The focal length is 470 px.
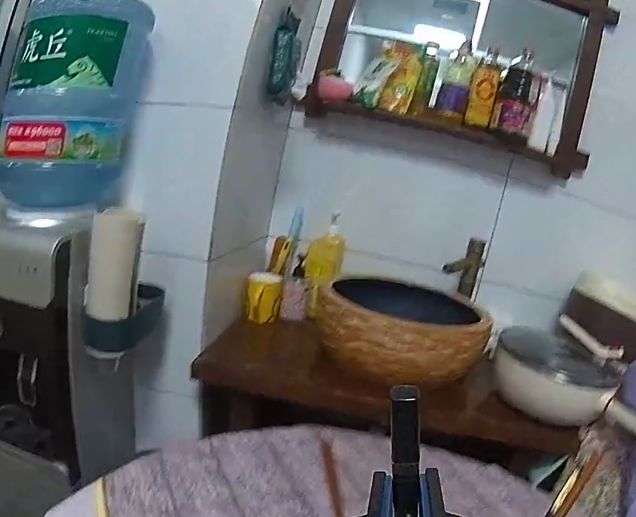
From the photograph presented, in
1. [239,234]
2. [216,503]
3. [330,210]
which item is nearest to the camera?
[216,503]

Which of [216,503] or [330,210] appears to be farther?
[330,210]

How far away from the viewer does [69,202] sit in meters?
0.737

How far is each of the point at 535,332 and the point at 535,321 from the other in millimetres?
253

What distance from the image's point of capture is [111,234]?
0.668m

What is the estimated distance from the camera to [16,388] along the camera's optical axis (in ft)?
2.335

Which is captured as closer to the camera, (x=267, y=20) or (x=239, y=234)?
(x=267, y=20)

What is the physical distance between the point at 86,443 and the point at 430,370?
26.90 inches

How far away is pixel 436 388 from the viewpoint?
0.880 m

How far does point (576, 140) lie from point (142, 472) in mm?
1180

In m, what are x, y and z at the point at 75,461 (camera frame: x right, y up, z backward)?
(-0.475, -0.342, -0.728)

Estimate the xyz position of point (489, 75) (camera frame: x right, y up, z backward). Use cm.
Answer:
(39.1, 46.7, -102.6)

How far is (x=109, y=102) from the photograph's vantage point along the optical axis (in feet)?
2.327

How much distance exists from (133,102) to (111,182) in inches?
6.11

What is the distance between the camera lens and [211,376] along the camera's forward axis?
85.6 cm

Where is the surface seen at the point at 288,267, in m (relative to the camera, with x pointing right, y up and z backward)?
(-0.075, -0.021, -1.207)

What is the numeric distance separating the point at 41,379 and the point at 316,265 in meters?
0.702

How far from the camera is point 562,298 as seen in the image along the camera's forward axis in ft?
3.773

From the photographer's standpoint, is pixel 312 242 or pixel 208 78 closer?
pixel 208 78

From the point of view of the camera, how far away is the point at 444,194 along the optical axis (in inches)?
46.00

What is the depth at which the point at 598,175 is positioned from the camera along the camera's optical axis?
108.2cm

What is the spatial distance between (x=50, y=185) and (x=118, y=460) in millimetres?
601

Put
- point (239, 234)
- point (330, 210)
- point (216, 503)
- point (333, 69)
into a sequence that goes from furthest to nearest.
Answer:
1. point (330, 210)
2. point (333, 69)
3. point (239, 234)
4. point (216, 503)
